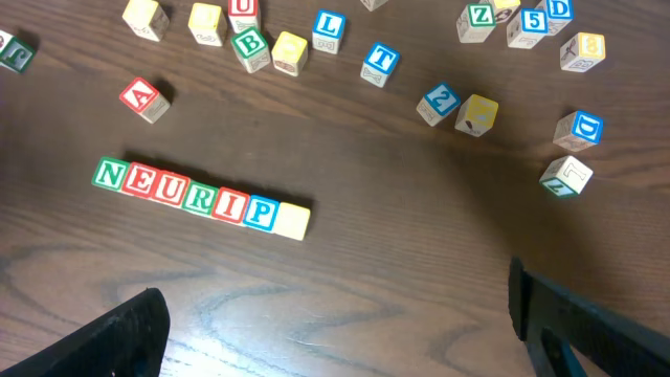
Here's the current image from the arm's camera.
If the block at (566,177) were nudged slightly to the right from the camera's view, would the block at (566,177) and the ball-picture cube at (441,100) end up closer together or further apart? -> further apart
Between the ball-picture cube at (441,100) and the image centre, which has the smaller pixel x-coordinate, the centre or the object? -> the centre
